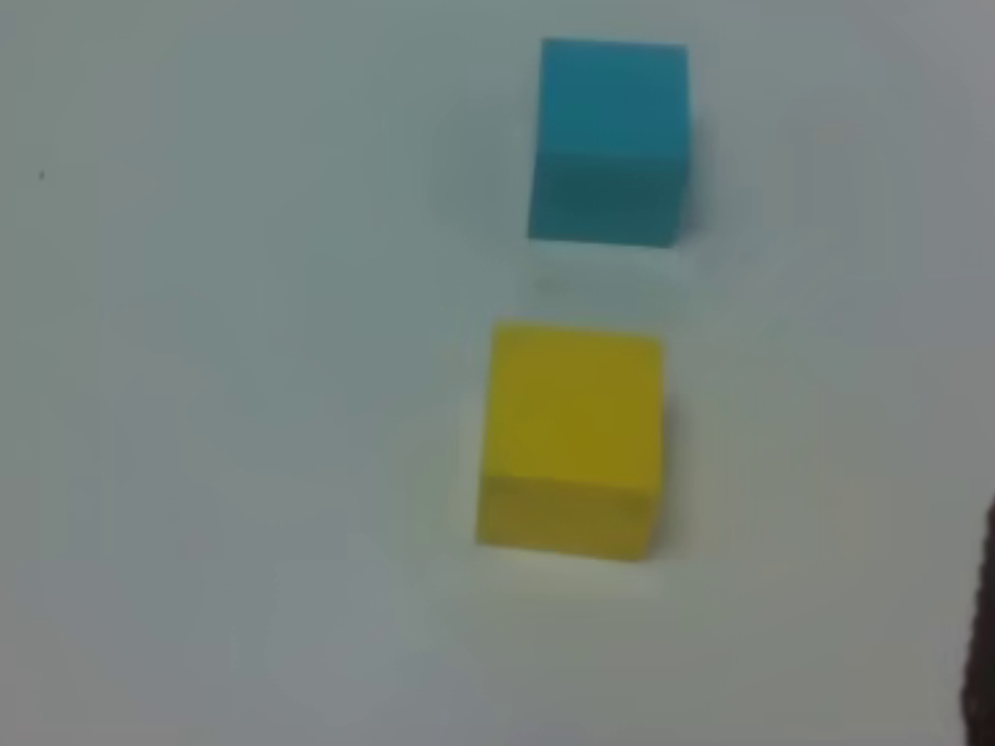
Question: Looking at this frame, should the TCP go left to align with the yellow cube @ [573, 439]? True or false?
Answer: false

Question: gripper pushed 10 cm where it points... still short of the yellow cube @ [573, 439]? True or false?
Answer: true

